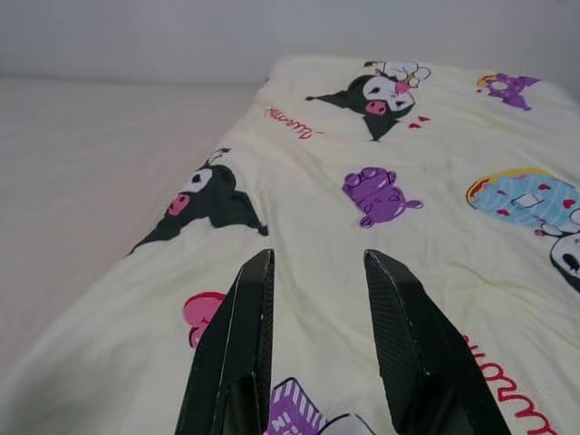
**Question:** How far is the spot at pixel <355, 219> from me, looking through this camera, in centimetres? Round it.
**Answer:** approximately 51 centimetres

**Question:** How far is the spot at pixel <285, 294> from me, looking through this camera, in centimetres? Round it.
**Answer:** approximately 42 centimetres

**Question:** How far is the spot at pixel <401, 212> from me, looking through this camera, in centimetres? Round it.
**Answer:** approximately 51 centimetres

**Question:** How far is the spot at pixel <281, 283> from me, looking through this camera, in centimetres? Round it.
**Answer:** approximately 43 centimetres

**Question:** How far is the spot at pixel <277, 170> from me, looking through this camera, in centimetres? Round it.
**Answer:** approximately 59 centimetres

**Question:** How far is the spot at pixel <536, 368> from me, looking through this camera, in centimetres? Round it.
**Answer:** approximately 33 centimetres

